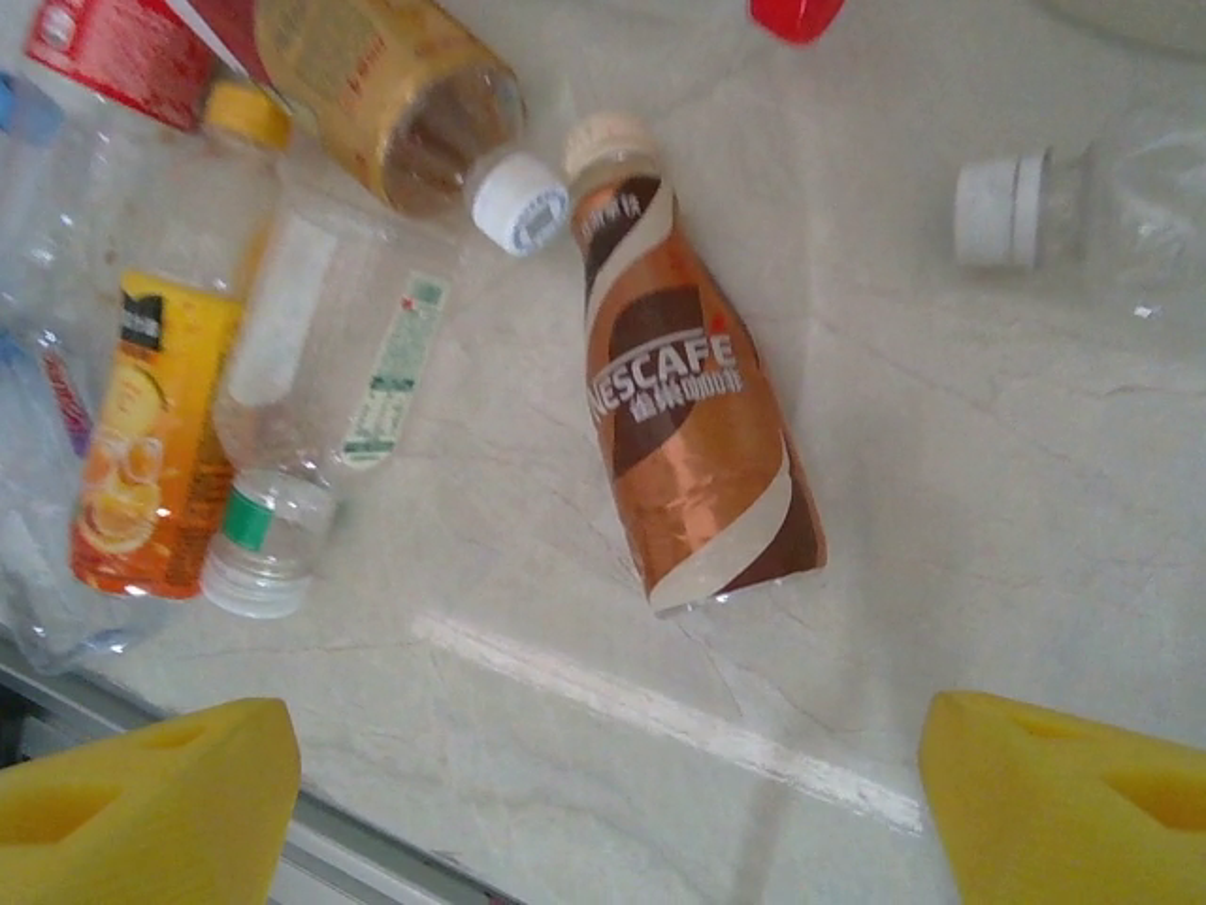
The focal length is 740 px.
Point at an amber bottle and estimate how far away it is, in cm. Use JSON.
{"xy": [387, 85], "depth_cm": 23.4}
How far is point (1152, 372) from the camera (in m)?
0.22
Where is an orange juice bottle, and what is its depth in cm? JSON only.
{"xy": [151, 434], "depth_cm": 28.0}
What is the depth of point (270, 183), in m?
0.30
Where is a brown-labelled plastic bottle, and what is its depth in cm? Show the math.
Location: (688, 444)
Edge pixels: (586, 383), (747, 329)
Apparent size = sqrt((747 - 586)^2 + (383 - 329)^2) = 170 px
Actual size: about 5.1 cm
Distance = focal length * actual size / apparent size = 740 * 5.1 / 170 = 22.2 cm
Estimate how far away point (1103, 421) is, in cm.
22.2
